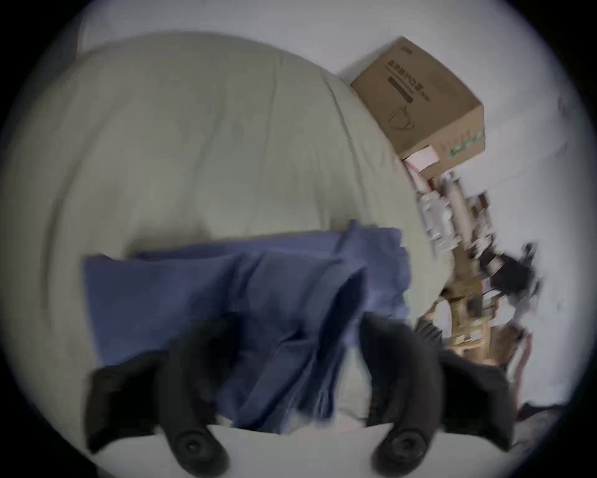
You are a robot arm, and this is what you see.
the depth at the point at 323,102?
39.3 centimetres
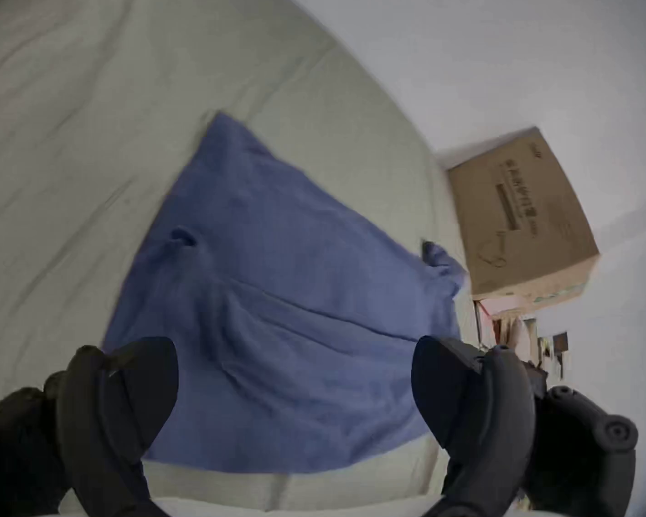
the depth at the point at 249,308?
21.2 centimetres
